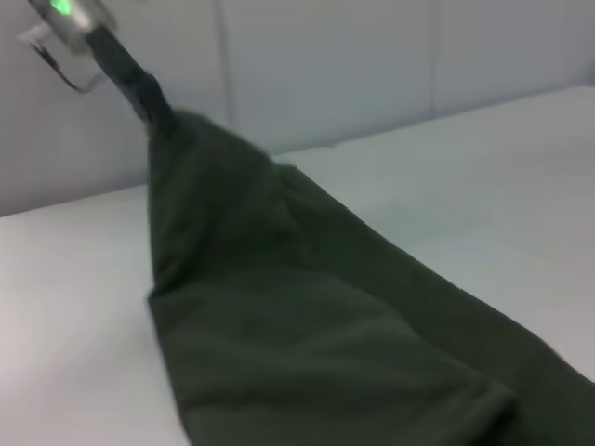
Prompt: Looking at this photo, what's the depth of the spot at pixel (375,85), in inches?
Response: 40.5

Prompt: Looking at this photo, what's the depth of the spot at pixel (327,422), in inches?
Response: 15.5

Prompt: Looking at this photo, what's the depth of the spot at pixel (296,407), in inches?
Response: 16.0

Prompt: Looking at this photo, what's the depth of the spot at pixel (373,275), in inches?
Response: 22.0

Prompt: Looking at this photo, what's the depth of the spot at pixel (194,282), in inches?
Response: 22.6

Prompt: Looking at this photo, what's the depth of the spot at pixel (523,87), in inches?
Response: 45.9

